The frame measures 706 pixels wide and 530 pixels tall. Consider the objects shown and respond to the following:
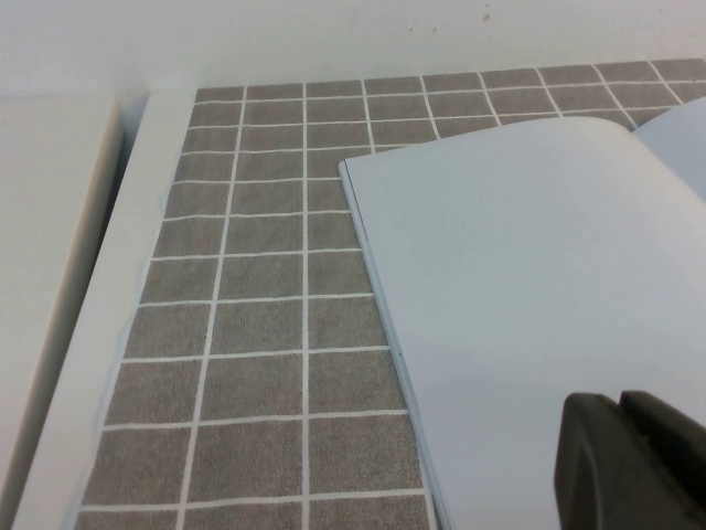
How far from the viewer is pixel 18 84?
52.6 centimetres

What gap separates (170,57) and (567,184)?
318 mm

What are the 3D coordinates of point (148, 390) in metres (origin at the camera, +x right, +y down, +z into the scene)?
(-0.092, 0.053, 0.305)

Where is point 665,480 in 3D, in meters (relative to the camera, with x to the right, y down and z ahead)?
(0.038, 0.025, 0.082)

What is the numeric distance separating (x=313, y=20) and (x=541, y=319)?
0.314 m

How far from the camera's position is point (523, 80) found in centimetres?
54.4

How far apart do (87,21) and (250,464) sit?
1.256 ft

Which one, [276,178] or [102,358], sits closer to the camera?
[102,358]

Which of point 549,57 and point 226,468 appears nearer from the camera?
point 226,468

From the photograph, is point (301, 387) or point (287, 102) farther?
point (287, 102)

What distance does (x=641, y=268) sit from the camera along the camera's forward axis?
1.174 ft

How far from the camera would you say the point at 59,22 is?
49.9cm

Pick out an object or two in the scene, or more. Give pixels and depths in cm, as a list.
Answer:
- pale slab (44, 276): 36.7 cm

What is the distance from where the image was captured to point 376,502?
0.259m

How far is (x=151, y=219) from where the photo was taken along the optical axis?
40.8 centimetres

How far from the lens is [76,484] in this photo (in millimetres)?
269

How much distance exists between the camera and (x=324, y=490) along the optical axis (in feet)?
0.865

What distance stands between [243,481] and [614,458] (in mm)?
205
